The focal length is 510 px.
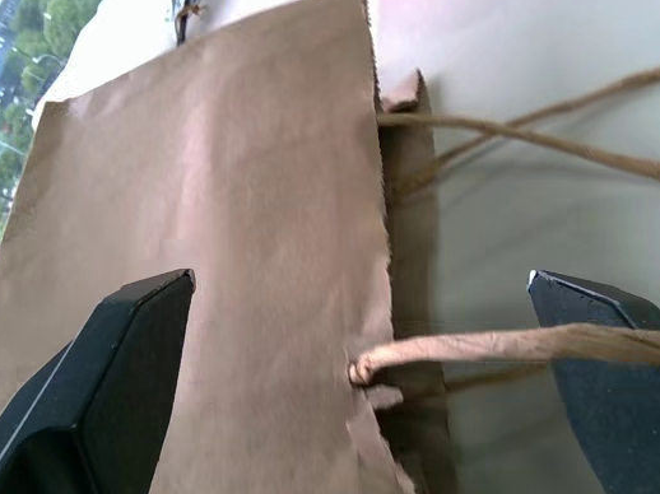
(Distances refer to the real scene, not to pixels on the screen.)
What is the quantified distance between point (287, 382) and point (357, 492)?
2.9 centimetres

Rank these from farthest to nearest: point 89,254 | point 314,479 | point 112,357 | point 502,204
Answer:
point 89,254
point 502,204
point 314,479
point 112,357

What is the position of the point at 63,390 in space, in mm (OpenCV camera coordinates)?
(-34, 18, 62)

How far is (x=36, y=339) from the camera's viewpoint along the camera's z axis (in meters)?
0.17

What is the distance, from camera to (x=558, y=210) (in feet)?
0.42

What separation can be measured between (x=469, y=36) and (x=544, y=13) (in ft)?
0.08

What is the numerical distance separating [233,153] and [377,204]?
1.95 inches

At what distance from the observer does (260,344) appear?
129 millimetres

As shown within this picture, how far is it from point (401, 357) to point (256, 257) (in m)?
0.06

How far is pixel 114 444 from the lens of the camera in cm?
6.5

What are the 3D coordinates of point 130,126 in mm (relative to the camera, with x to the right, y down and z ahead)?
(-78, -47, 196)

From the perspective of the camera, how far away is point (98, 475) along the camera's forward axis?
0.06 metres

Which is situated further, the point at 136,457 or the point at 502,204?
the point at 502,204

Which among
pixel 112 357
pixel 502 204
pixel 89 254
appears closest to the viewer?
pixel 112 357

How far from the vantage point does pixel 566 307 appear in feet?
0.30

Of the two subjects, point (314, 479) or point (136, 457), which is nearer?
point (136, 457)

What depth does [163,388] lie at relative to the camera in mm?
82

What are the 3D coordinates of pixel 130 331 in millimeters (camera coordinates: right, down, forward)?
(-29, 12, 71)

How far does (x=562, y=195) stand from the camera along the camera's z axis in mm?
129

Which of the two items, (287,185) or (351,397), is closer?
(351,397)

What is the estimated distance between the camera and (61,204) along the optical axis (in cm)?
19.7

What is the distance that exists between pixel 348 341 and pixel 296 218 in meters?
0.04

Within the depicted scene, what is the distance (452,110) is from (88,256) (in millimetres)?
135
